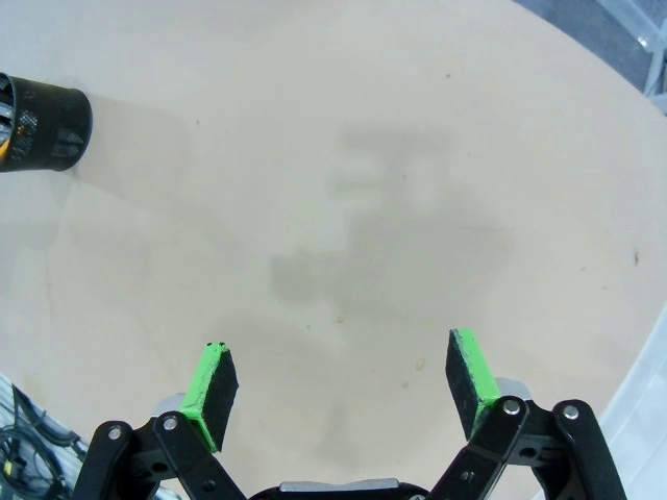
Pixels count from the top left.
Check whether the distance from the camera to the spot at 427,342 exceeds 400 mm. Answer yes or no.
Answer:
no
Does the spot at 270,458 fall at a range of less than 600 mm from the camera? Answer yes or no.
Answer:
yes
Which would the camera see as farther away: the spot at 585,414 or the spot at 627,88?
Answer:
the spot at 627,88
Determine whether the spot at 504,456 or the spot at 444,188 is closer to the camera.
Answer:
the spot at 504,456
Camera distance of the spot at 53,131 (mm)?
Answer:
approx. 232 mm
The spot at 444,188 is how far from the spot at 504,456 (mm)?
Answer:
approx. 225 mm
